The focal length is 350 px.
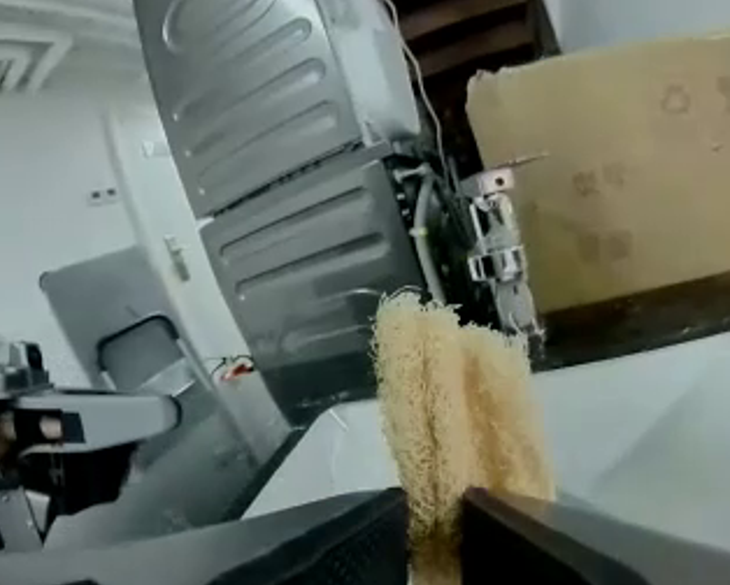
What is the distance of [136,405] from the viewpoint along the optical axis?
8.34 inches

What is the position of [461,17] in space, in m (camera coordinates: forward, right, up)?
(1.568, 0.445, 1.478)

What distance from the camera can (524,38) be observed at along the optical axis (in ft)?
5.44

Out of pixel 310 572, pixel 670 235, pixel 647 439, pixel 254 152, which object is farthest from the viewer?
pixel 254 152

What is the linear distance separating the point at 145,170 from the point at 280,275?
2.23 m

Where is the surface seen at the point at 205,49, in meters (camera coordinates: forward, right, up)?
(0.701, -0.373, 0.539)

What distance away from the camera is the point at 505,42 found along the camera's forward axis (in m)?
1.70

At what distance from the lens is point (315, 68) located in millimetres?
638

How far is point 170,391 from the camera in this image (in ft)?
6.30

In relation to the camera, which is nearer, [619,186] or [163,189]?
[619,186]

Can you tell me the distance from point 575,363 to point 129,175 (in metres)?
2.80

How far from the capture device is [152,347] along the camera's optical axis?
6.268ft

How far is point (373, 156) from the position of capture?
0.65m

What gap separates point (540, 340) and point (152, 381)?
209.7 centimetres

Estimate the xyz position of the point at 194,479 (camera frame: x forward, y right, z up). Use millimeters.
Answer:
(310, -173, -177)

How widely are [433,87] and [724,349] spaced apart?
91.53 inches

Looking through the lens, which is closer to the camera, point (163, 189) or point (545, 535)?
point (545, 535)

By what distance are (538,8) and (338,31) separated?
1.70 metres

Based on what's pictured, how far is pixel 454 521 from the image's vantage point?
3.68 inches

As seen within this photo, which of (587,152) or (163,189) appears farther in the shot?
(163,189)

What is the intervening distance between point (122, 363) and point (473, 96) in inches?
80.57

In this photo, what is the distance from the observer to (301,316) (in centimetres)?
82.3

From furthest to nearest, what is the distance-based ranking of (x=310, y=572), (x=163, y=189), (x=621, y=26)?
(x=163, y=189) → (x=621, y=26) → (x=310, y=572)
